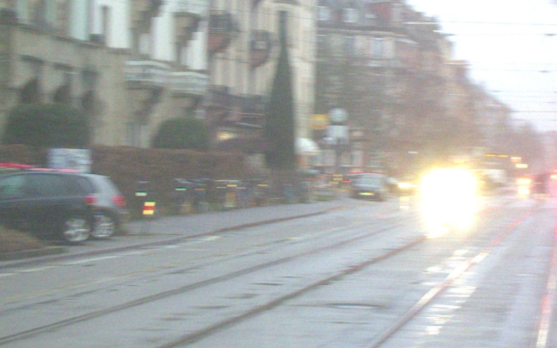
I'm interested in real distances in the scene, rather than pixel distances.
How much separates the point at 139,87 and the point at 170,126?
25.6 ft

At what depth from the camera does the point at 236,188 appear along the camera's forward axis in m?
59.0

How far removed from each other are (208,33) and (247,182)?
806 inches

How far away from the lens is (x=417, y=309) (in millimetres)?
19974

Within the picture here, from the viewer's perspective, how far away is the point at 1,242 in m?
28.6

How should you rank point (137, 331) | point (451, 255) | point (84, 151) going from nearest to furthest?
point (137, 331), point (451, 255), point (84, 151)

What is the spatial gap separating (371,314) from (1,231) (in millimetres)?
11646

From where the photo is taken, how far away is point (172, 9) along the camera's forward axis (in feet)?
235

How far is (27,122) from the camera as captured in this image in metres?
46.0

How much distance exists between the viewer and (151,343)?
1519 centimetres

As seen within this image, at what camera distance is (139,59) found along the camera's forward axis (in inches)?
2717

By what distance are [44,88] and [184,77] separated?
20.8 m

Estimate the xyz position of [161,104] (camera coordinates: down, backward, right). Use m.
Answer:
(-2.77, -71.71, -4.70)

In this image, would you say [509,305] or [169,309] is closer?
[169,309]

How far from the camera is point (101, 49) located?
57.2 m

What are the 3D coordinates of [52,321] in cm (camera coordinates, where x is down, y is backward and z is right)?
(141, -1720, -218)

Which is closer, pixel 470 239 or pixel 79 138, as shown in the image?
pixel 470 239

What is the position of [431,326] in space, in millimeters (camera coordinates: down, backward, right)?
(1510, -17803, 1522)

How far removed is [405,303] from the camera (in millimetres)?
20572

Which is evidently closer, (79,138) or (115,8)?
(79,138)

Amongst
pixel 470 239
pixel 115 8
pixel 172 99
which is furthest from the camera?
pixel 172 99

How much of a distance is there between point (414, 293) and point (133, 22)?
4754 cm

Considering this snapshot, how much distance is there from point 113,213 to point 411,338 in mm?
22053
